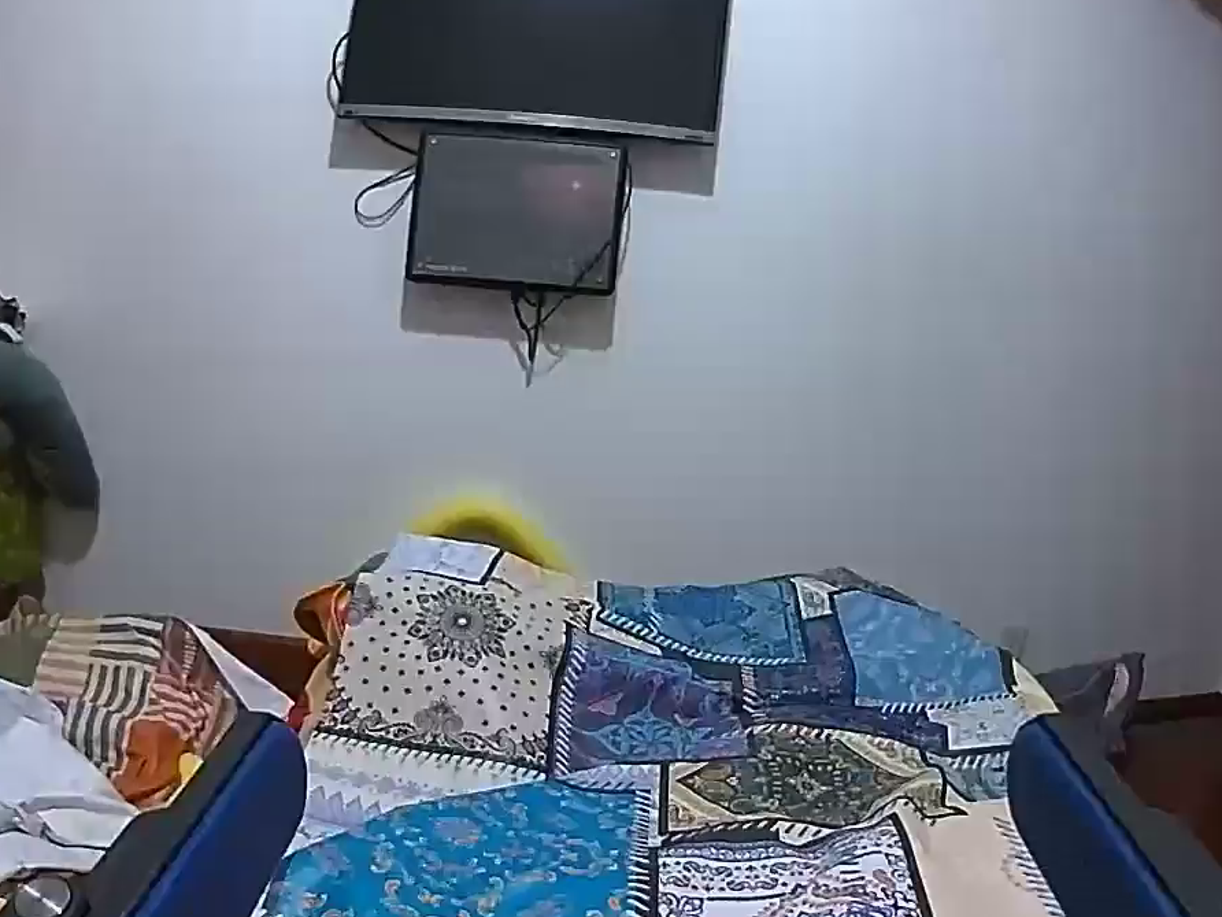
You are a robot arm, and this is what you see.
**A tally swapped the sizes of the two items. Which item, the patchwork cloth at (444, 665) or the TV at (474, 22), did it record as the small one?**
The TV.

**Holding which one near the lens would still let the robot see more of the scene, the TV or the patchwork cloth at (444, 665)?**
The patchwork cloth.

